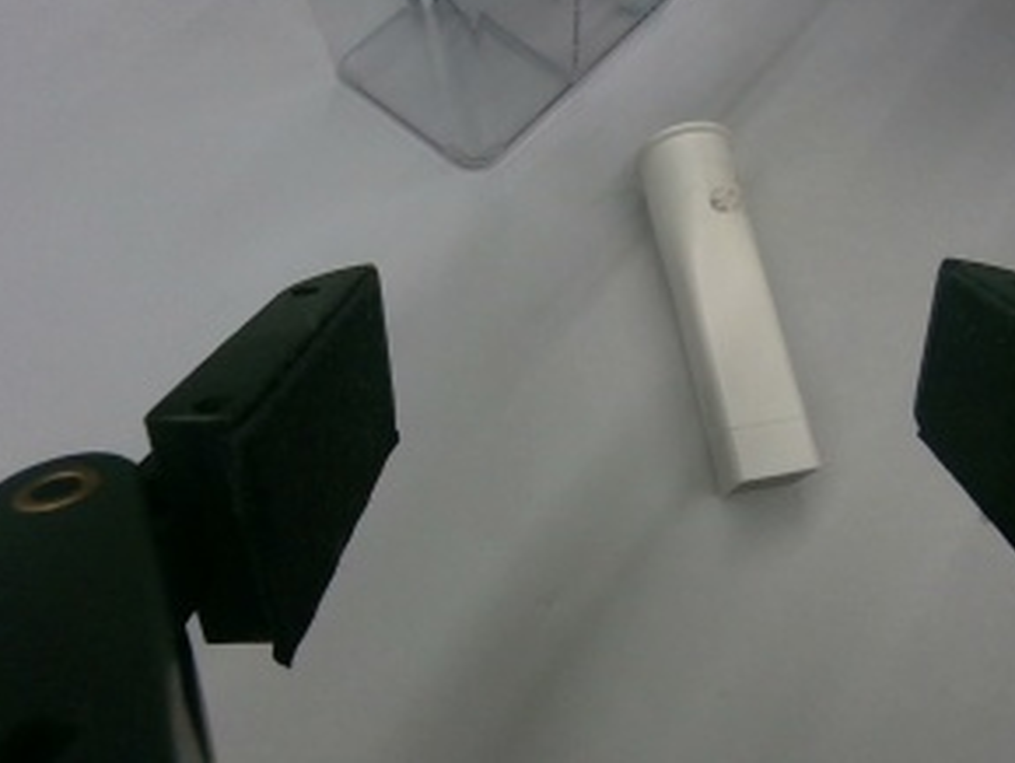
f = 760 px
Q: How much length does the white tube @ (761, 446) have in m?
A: 0.090m
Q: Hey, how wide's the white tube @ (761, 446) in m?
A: 0.021m
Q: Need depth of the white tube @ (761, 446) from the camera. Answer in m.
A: 0.165m
